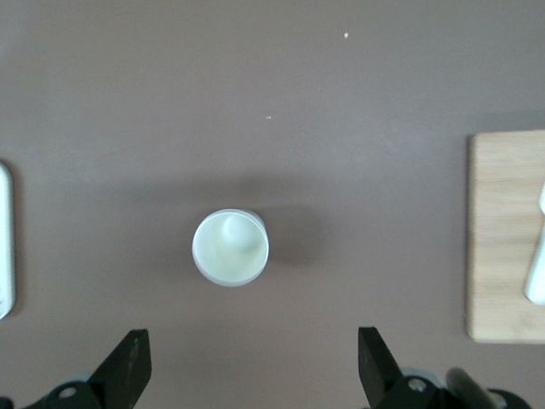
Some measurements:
Q: Could you estimate how far the spot at pixel column 432, row 250 is from the camera?
A: I'd estimate 16.2 inches.
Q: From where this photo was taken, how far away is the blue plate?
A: I can't see the blue plate here.
Q: Report the point-to-point distance between the spot at pixel column 275, row 28 and the spot at pixel column 261, row 287.
A: Straight line: 12.2 inches.
